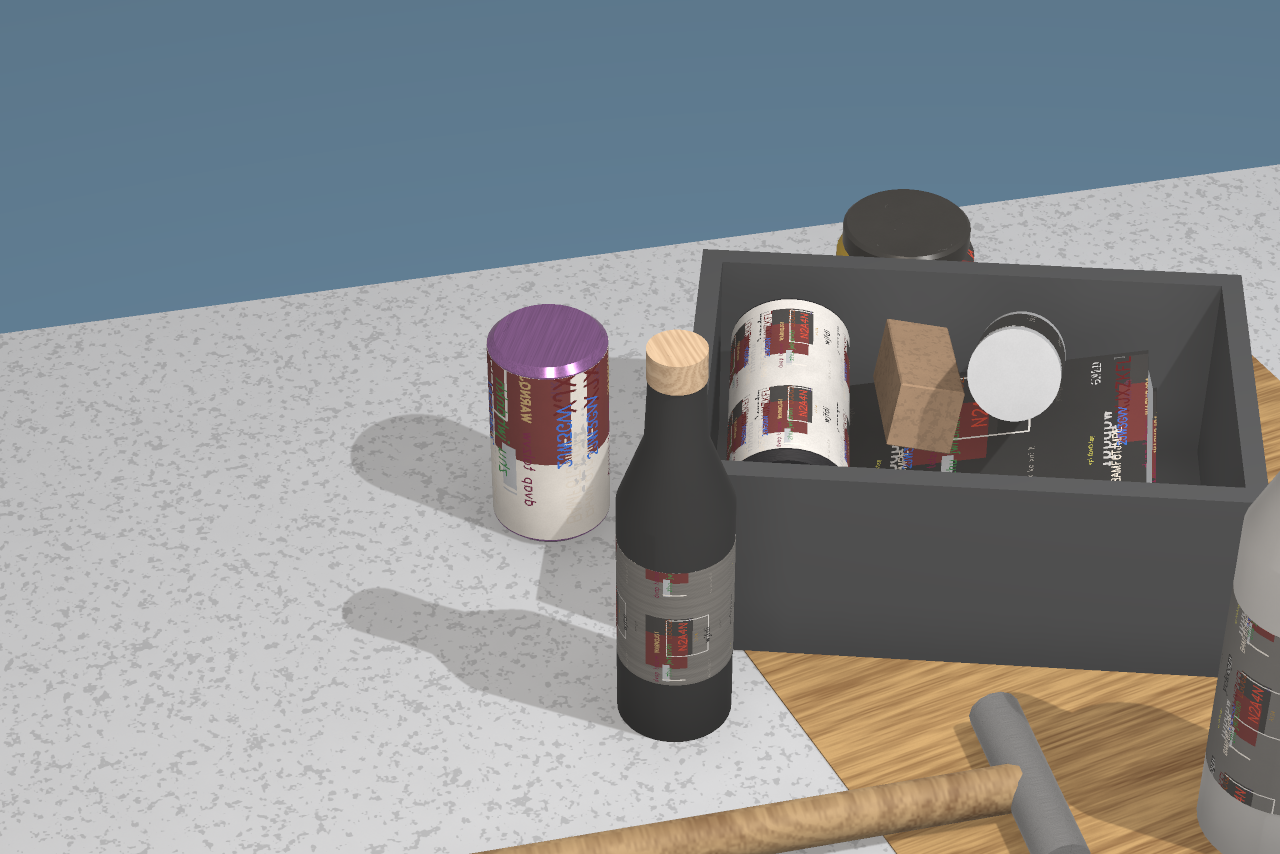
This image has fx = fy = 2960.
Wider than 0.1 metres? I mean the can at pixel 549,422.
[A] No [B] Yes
[A]
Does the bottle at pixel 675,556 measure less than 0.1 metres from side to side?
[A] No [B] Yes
[B]
